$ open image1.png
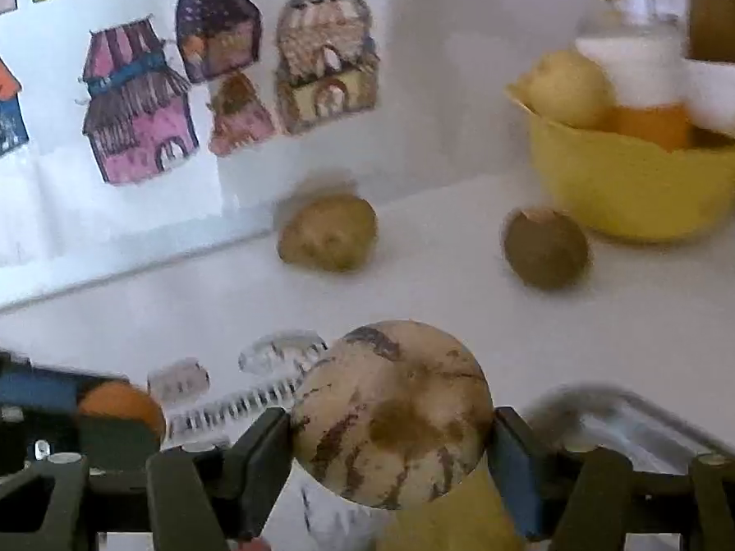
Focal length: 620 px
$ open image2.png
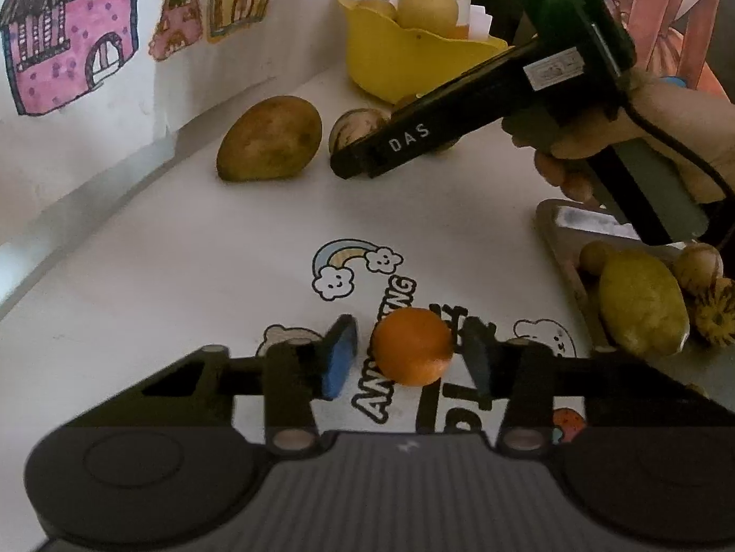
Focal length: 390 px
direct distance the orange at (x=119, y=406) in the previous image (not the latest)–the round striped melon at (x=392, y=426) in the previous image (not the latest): 105mm.
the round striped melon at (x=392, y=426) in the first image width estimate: 42mm.
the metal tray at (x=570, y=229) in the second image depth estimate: 302mm.
